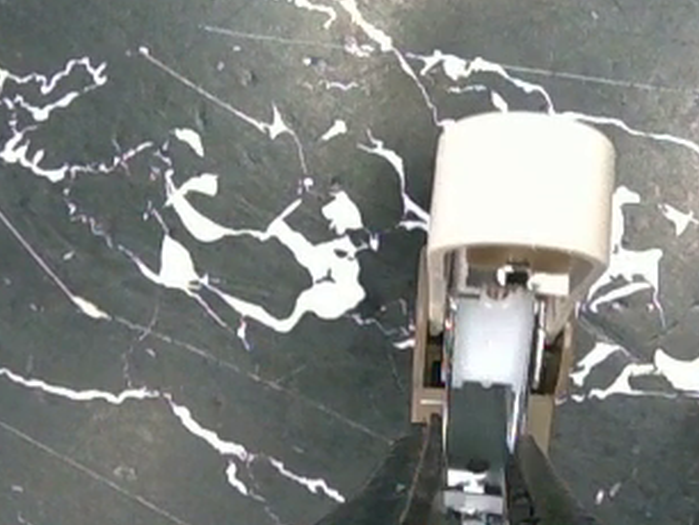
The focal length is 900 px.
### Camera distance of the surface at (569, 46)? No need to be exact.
About 0.16 m

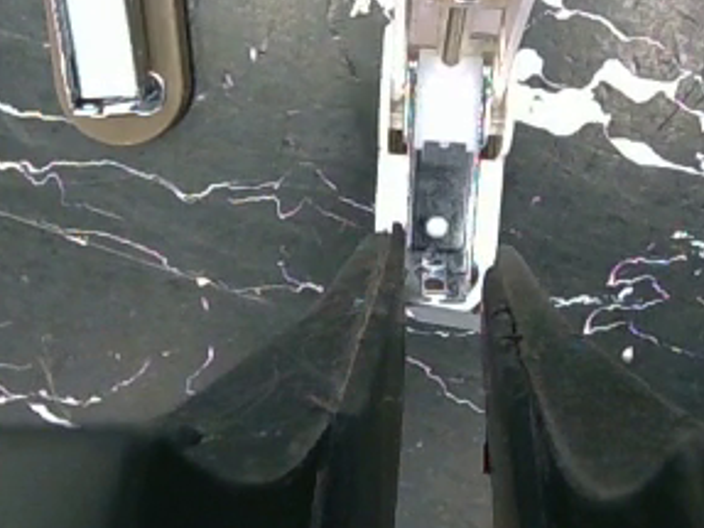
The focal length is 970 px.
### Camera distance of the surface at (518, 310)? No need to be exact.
About 0.11 m

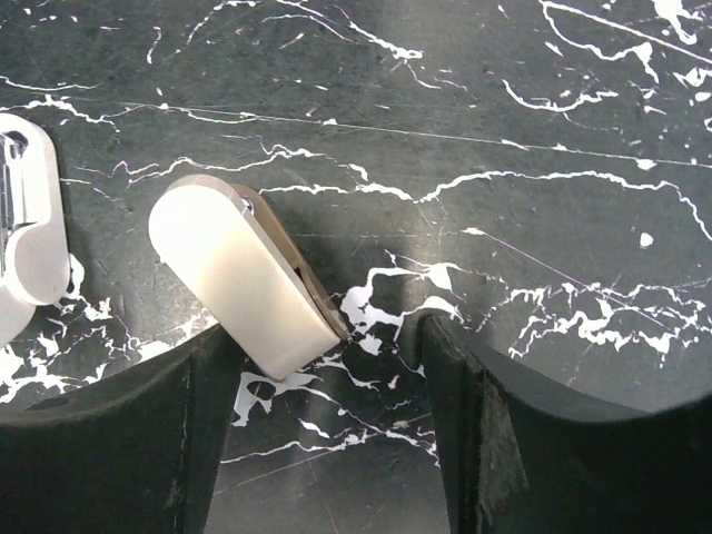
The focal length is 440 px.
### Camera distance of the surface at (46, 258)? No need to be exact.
About 0.14 m

